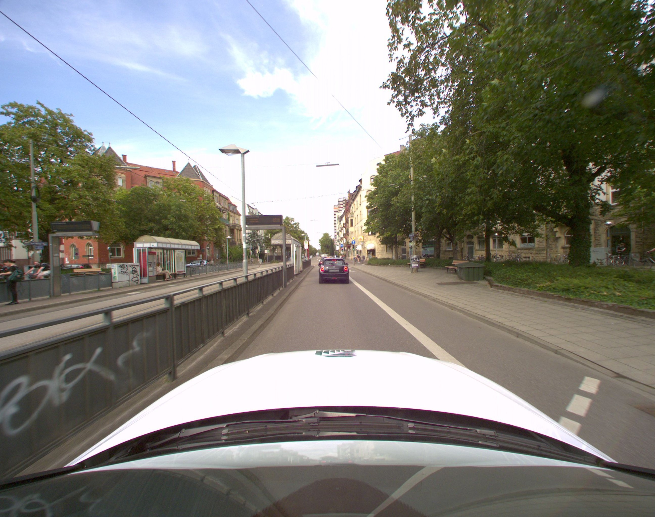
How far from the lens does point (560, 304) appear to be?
6.37 meters

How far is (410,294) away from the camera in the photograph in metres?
9.67

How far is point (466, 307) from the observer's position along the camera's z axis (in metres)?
6.72

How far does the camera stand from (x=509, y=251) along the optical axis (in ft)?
107

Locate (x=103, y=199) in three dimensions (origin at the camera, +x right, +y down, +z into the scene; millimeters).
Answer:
(-21470, -5308, 23034)

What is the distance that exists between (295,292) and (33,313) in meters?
8.11

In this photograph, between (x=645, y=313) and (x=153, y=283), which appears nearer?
(x=645, y=313)

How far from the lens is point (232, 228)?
203 feet

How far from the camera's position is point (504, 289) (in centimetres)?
854

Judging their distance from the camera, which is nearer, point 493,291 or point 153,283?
point 493,291

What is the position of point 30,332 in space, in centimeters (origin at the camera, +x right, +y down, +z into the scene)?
(-680, 167, 552)

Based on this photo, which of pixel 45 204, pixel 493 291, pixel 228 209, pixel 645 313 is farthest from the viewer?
pixel 228 209

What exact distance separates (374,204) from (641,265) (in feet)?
61.2

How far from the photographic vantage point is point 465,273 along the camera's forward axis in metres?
11.8

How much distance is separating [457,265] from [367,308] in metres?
8.28

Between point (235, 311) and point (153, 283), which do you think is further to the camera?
point (153, 283)

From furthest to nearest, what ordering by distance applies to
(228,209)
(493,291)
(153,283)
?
(228,209)
(153,283)
(493,291)

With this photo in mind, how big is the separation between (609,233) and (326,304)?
31466 mm

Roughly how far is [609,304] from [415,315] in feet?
13.3

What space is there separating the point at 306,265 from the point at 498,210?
1771 centimetres

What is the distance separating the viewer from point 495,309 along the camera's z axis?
631 cm

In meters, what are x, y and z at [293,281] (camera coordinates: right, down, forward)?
(-2.12, 1.32, 13.50)

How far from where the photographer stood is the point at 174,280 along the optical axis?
17.3 m
